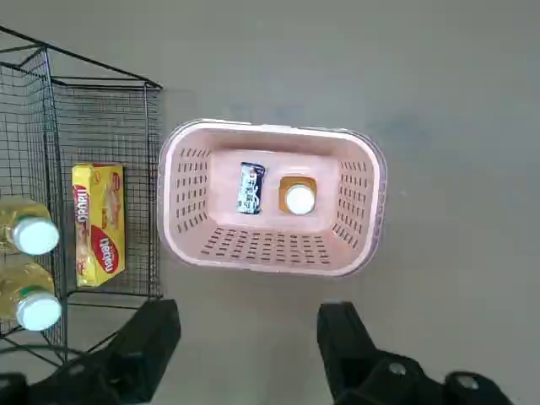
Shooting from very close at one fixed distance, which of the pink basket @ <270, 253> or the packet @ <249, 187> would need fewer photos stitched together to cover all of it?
The packet

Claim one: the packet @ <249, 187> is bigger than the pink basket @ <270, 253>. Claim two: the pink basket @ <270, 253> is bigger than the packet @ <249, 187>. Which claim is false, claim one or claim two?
Claim one

